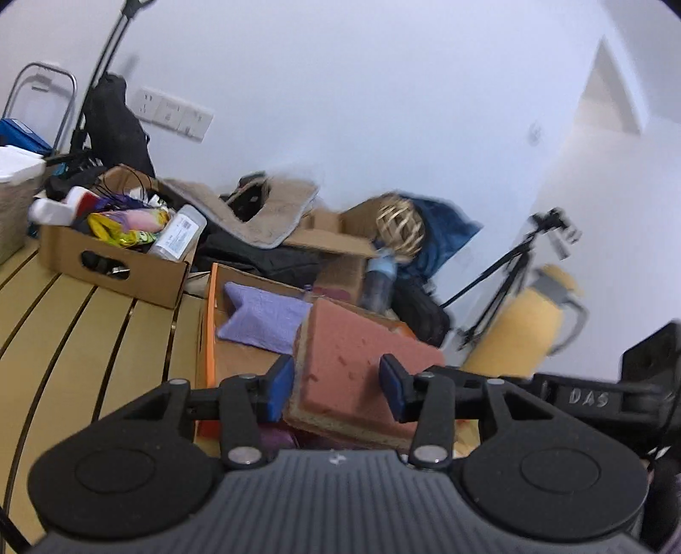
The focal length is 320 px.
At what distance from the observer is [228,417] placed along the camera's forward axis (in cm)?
7.5

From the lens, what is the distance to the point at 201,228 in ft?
1.267

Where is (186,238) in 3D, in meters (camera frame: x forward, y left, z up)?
(0.357, 0.187, 0.056)

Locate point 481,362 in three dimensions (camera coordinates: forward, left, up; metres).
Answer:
(0.561, -0.276, -0.151)

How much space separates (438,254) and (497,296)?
1.184ft

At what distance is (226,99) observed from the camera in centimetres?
74.5

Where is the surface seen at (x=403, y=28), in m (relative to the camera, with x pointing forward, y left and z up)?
(0.773, -0.212, 0.836)

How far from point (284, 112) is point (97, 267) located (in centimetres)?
71.6

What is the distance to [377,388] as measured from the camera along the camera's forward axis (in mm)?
144

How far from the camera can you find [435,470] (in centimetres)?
5.6

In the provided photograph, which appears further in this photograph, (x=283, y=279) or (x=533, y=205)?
(x=533, y=205)

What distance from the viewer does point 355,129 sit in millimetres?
908

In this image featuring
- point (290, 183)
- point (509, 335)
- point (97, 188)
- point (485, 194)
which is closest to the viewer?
point (97, 188)

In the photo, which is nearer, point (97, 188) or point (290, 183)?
point (97, 188)

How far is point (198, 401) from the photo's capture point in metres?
0.088

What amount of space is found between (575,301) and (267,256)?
0.586 meters

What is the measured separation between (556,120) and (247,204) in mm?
1456

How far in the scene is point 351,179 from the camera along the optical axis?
3.222 ft

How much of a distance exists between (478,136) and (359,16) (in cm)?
62.8

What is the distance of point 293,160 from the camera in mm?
897

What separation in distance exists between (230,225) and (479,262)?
3.793 feet

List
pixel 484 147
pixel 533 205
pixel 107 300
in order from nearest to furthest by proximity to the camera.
pixel 107 300 → pixel 484 147 → pixel 533 205

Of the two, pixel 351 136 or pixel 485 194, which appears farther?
pixel 485 194
